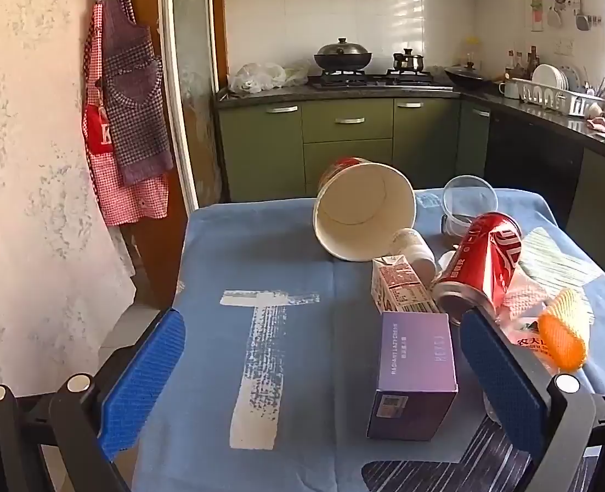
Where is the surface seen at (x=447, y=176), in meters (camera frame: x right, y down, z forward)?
(0.826, -0.386, 1.766)

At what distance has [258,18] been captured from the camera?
167.5 cm

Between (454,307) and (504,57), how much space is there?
208.3cm

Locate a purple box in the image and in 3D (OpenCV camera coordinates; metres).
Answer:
[414,374], at (0.073, 0.086, 0.205)

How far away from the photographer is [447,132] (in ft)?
5.319

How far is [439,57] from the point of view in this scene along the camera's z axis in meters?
1.857

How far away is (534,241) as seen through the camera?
44.8 centimetres

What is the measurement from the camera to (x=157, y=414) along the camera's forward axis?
260 mm

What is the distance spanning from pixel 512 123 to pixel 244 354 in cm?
140.7

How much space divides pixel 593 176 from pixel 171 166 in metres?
1.396

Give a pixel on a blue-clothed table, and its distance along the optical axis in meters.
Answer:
[266,242], 0.499 meters

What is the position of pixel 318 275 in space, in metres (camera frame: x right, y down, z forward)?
(0.020, 0.037, 0.427)

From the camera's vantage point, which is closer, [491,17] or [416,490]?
[416,490]

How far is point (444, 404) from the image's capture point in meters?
0.196

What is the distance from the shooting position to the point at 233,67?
1811 mm

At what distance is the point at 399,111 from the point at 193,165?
3.444 feet

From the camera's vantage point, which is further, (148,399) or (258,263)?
(258,263)

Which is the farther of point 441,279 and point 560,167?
point 560,167

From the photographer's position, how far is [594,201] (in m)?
0.789

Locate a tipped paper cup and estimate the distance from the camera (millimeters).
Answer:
[365,214], 459 millimeters

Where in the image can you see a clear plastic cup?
(469, 198)

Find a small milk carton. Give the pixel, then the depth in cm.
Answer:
(400, 286), 31.7 cm

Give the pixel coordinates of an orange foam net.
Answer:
[562, 330]
